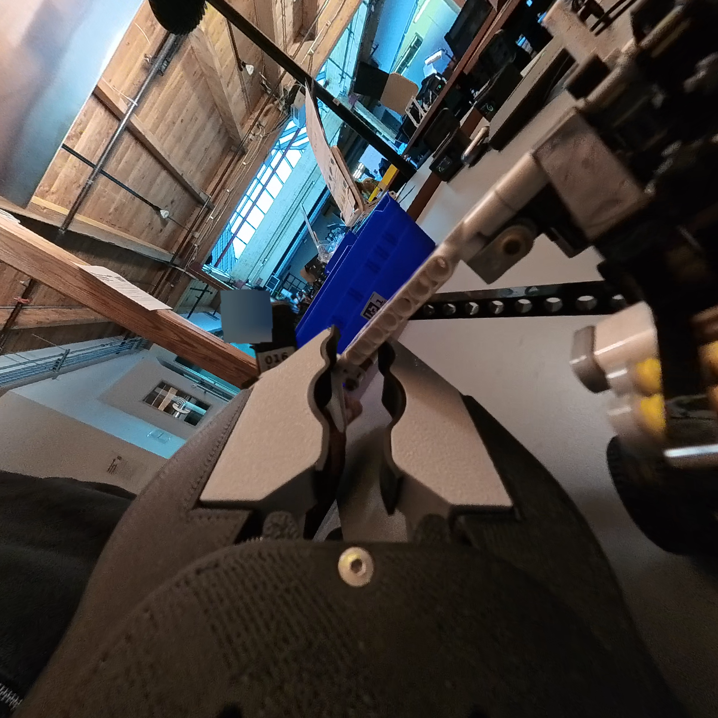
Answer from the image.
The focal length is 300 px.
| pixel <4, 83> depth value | 1.59 m |
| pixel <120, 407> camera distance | 3.95 m |
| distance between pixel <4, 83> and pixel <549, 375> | 2.84 m |
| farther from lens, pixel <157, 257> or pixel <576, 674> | pixel <157, 257> |
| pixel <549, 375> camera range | 0.15 m |
